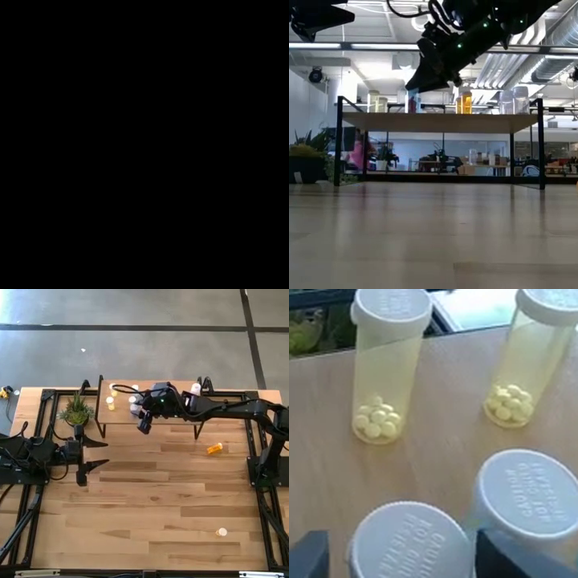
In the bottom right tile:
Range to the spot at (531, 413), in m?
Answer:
Estimated at 0.221m.
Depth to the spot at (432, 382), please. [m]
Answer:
Roughly 0.231m.
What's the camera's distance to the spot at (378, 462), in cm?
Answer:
Estimated at 19.3cm.
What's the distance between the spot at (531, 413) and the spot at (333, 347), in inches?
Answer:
Roughly 7.1in.
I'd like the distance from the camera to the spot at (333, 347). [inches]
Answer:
Approximately 13.7in.
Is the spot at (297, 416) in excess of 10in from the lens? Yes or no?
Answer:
No
